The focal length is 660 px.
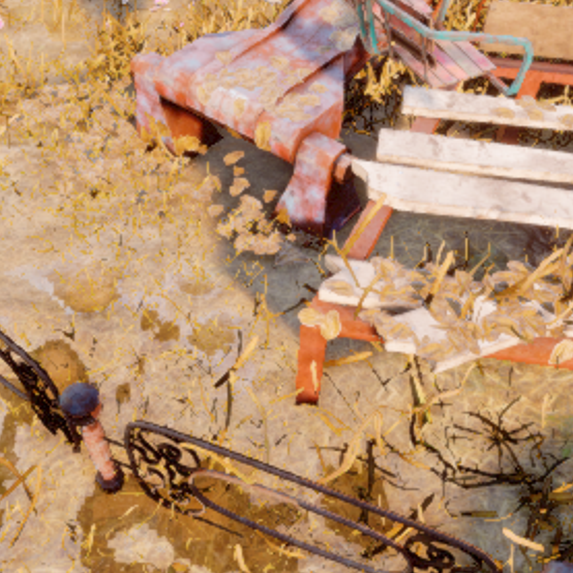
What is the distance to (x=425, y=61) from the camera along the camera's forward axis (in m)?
3.31

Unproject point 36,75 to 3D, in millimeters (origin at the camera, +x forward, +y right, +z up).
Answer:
(5789, -2137, 1767)

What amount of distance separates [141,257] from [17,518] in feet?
6.05

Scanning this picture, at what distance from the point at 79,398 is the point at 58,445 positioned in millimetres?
874

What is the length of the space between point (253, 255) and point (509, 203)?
1643 mm

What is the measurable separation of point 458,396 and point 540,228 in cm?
156

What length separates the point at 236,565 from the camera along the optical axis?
3.03 m

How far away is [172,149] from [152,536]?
114 inches

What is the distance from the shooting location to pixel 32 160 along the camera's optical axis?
4998 mm

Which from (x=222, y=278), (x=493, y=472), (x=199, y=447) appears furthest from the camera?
(x=222, y=278)

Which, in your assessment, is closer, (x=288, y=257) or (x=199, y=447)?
(x=199, y=447)

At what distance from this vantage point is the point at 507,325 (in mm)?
2982

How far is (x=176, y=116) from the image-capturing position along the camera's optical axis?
494cm

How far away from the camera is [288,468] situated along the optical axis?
3.37 meters

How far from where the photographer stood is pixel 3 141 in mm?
5150

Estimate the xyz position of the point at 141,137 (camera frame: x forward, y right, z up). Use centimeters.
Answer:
(513, -111, 111)

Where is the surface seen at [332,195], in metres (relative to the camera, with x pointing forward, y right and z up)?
(4.29, 0.28, 0.56)

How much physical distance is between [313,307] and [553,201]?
5.08ft

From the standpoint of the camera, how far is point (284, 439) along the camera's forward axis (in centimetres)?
349

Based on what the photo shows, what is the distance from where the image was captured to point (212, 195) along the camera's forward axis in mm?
4812

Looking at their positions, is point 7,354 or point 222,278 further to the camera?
point 222,278

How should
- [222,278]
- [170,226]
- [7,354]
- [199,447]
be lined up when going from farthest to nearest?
[170,226] → [222,278] → [7,354] → [199,447]
